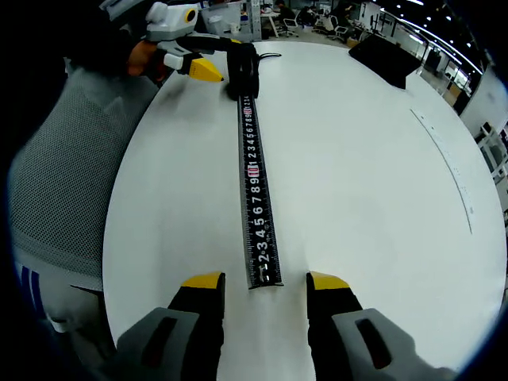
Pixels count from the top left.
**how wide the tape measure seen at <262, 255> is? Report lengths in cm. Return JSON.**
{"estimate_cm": 2.4}

